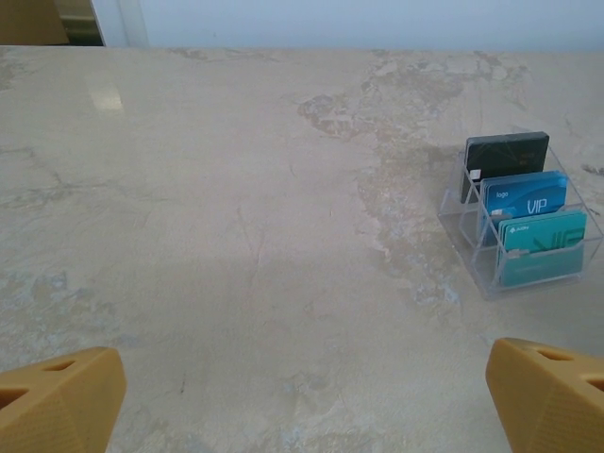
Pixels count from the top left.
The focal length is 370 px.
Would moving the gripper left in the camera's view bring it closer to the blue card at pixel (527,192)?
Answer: No.
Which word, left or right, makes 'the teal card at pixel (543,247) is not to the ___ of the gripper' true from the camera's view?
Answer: Left.
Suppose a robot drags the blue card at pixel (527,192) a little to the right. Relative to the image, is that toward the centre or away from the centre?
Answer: Away from the centre.
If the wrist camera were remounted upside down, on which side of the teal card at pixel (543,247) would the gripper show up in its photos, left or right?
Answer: Right.
